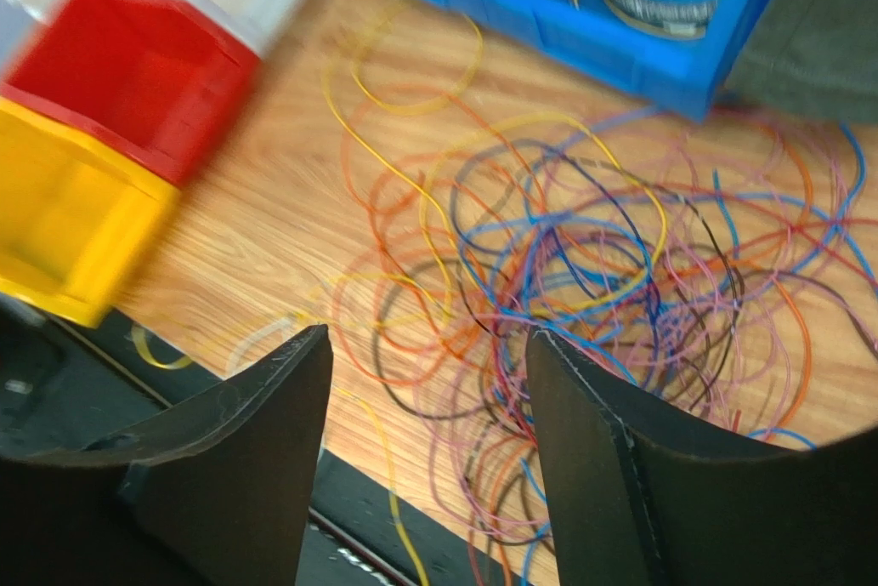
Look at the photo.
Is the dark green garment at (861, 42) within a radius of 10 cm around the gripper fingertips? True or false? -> false
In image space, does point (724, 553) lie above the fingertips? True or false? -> false
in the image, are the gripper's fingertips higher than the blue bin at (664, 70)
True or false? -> false
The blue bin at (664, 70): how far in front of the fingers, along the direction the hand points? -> approx. 18.1 cm
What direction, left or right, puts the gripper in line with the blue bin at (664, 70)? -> right
